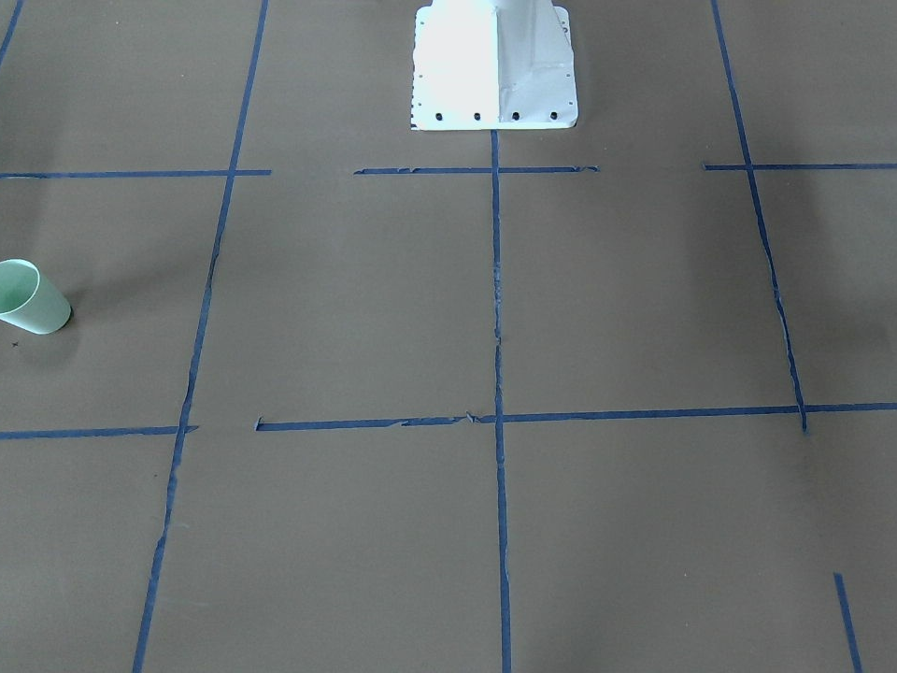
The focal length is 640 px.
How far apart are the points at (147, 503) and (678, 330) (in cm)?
70.8
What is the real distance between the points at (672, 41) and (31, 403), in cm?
110.7
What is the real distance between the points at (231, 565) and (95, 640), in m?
0.154
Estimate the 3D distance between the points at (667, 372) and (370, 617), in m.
0.476
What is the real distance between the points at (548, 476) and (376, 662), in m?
0.284
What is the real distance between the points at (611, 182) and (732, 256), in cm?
21.6
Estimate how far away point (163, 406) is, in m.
0.821
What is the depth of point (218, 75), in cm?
105.4
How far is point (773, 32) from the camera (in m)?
1.142
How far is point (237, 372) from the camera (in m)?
0.844
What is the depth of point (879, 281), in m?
0.948
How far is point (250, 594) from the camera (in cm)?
73.6
